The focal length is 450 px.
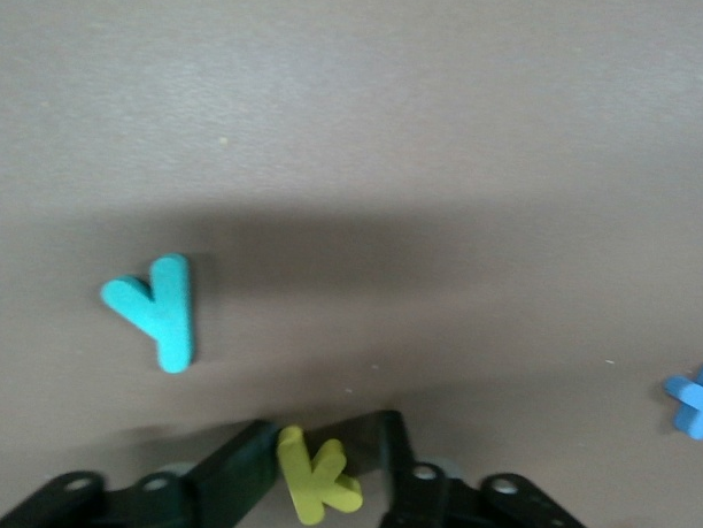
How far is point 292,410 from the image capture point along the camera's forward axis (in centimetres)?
14.6

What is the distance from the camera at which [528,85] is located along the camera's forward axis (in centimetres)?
13.9

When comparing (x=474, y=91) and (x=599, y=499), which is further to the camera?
(x=599, y=499)

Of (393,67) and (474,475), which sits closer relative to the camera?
(393,67)

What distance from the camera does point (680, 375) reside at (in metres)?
0.17

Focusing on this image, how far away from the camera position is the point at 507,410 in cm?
15.9

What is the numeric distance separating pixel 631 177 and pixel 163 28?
0.502 feet

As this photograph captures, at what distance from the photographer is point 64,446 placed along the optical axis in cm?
13.7

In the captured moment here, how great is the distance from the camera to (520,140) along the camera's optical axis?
0.14 m

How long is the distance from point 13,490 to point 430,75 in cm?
18.1

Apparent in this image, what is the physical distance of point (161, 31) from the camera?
0.12 metres

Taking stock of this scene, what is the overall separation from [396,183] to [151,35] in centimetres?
8.0

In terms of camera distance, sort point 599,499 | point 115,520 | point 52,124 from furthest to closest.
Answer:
point 599,499
point 52,124
point 115,520

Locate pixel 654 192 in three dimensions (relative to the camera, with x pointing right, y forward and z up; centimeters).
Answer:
(10.4, 15.2, 2.5)

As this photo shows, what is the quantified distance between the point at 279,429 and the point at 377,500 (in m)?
0.04

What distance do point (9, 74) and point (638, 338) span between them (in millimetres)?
215

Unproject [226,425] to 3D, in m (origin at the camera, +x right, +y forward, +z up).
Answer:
(-0.041, 0.144, -0.052)

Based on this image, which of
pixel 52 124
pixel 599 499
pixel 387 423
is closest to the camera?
pixel 52 124

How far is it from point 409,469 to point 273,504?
61mm

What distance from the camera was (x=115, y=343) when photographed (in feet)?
0.44

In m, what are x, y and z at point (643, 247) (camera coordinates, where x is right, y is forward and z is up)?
(0.103, 0.155, 0.006)

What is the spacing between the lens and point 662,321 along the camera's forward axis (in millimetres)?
162

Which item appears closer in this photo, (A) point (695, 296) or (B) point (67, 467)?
(B) point (67, 467)
